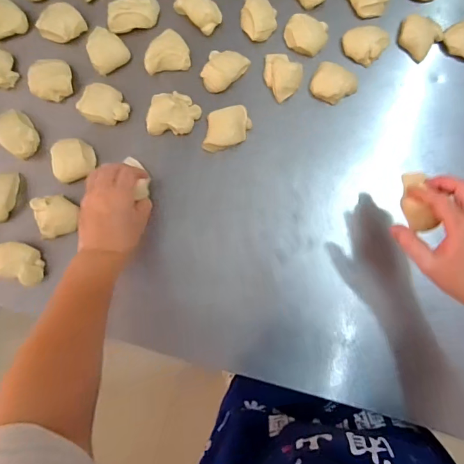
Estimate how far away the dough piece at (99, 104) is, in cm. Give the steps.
Edge pixels: (75, 106), (130, 106)
Actual span ≈ 8.1 cm
Span in pixels = 130 − 75 = 55 px
Focal length ≈ 400 px
Depth = focal length × actual span / span in pixels = 400 × 8.1 / 55 = 58.9 cm
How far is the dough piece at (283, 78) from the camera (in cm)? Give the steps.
Edge pixels: (281, 53), (281, 103)
Actual span ≈ 7.5 cm
Span in pixels = 103 − 53 = 50 px
Depth = focal length × actual span / span in pixels = 400 × 7.5 / 50 = 60.0 cm
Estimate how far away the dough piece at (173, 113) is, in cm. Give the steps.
Edge pixels: (146, 113), (201, 113)
Actual span ≈ 8.2 cm
Span in pixels = 201 − 146 = 55 px
Depth = focal length × actual span / span in pixels = 400 × 8.2 / 55 = 59.6 cm
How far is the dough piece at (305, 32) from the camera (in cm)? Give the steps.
Edge pixels: (285, 25), (325, 44)
Actual span ≈ 6.8 cm
Span in pixels = √((325 − 285)² + (44 − 25)²) = 44 px
Depth = focal length × actual span / span in pixels = 400 × 6.8 / 44 = 61.8 cm
